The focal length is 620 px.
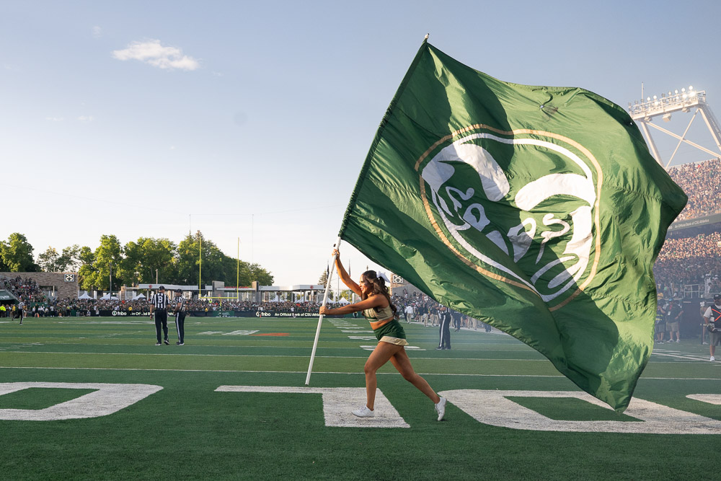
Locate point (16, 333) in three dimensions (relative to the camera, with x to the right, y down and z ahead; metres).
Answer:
(-13.28, 3.60, 24.11)

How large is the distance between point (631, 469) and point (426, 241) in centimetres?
280

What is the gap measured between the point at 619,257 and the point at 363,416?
10.1ft

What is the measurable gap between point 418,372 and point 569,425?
569 centimetres

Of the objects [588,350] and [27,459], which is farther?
[588,350]

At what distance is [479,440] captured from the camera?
5.74 m

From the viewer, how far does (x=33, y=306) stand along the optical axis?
53.6 metres

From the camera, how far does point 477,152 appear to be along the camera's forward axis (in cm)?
654

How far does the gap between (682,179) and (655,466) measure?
223 feet

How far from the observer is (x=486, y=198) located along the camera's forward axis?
21.4 ft

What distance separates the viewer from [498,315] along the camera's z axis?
5.98 m

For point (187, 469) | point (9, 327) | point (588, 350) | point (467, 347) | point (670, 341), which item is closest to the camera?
point (187, 469)

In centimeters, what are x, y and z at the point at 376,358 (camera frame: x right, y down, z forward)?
(17, 125, 665)

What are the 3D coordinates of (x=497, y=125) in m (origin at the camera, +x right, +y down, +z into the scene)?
(1.46, -1.22, 6.62)

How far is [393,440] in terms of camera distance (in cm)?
568

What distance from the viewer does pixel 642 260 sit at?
6016mm

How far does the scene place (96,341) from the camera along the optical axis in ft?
63.4

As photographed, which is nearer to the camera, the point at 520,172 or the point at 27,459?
the point at 27,459

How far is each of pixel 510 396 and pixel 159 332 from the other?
12.0 metres

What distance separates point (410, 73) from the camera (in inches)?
263

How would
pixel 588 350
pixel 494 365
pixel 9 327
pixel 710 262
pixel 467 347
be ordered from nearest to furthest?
pixel 588 350
pixel 494 365
pixel 467 347
pixel 9 327
pixel 710 262

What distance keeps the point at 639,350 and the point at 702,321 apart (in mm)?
24359

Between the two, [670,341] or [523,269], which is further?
[670,341]
